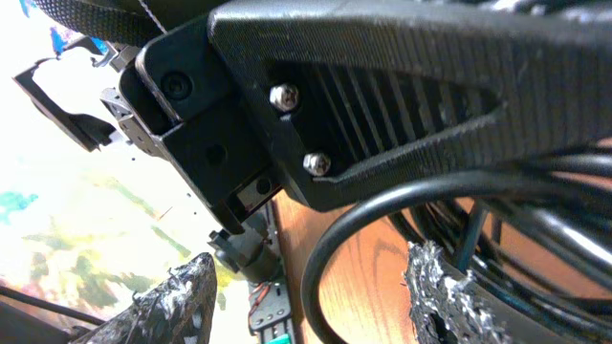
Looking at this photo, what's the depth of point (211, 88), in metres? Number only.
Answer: 0.082
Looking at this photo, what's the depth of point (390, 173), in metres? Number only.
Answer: 0.075
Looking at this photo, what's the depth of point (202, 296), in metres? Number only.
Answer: 0.076
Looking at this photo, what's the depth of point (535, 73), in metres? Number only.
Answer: 0.044
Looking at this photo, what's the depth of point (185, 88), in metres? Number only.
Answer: 0.079
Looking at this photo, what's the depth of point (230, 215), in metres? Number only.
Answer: 0.105
